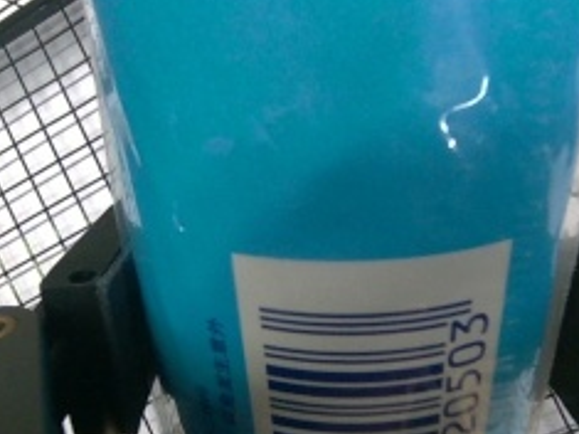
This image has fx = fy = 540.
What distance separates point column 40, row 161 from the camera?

0.196 metres

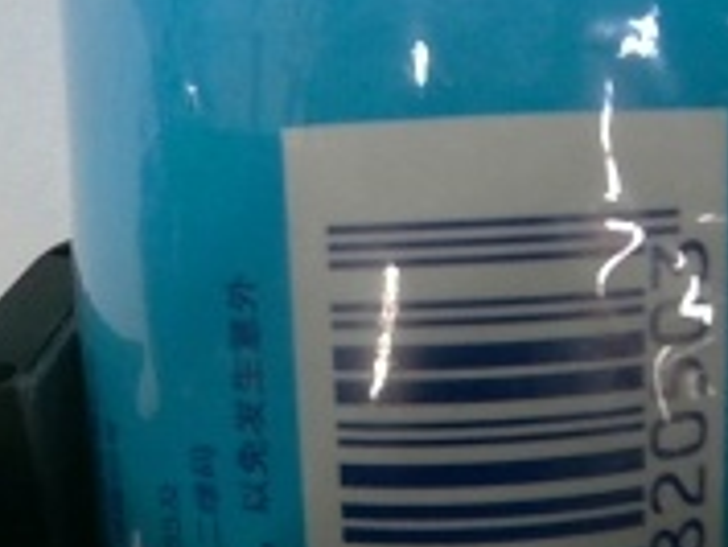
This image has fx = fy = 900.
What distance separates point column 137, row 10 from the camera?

0.067 metres

